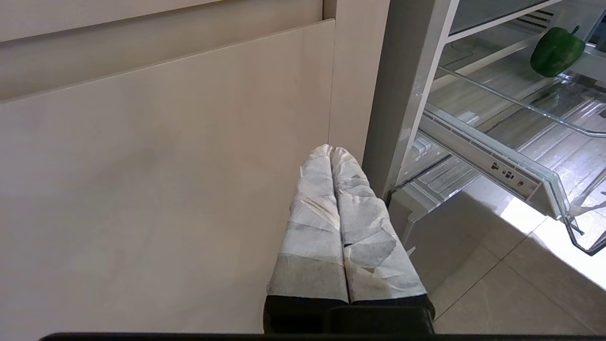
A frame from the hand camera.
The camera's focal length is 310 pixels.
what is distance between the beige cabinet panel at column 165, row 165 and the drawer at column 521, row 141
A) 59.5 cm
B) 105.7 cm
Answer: A)
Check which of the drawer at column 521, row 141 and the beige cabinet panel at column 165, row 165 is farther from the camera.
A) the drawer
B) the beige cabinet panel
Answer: A)
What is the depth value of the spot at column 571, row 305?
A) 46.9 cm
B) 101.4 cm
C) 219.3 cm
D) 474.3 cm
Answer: B)
